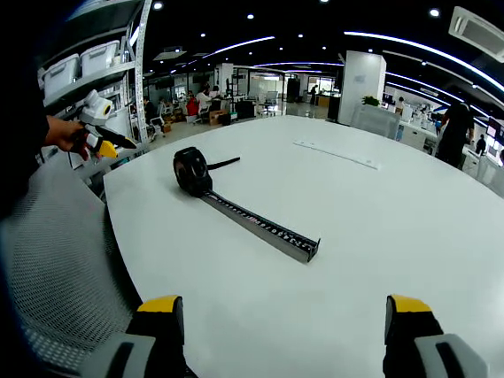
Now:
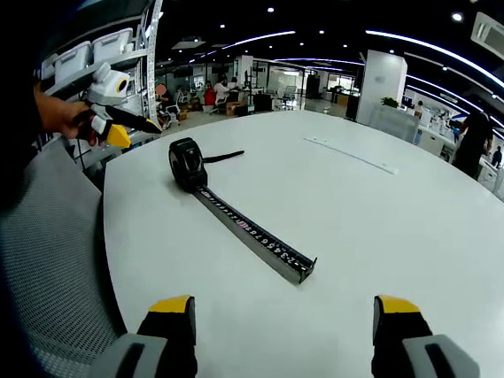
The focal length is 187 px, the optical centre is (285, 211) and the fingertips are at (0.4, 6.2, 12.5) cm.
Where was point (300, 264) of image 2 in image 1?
[307, 245]
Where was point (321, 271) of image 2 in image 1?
[326, 250]
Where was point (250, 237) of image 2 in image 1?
[260, 229]
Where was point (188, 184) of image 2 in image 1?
[195, 189]
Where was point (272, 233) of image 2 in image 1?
[279, 224]
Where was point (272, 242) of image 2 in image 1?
[280, 231]
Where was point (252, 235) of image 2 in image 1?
[262, 227]
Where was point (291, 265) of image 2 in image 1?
[300, 247]
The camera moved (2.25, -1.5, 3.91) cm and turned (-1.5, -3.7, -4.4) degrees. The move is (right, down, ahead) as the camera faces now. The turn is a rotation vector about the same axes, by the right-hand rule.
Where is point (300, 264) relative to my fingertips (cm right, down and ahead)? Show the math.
Match in image 1: (307, 245)
Lens distortion: small
Corrected for the turn = (307, 245) rotated by (1.5, 3.7, 4.4) degrees = (317, 242)
Disparity in y = 242 - 264 = -22 px
Pixels from centre = 242 - 211 = 31 px
Depth = (focal length * move down - pixels from centre * move ahead) / disparity = (187 * (-1.5) - 31 * 3.91) / (-22) = (-280.5 - 121.21) / (-22) = -401.71 / (-22) = 18.3 cm
Right of the camera ~ 1.4 cm
Down from the camera ~ 5.4 cm
From the fingertips = (right, down, depth) - fingertips = (1.4, 5.4, 18.3) - (0.4, 6.2, 12.5) = (1.0, -0.8, 5.8) cm
Between the fingers? no
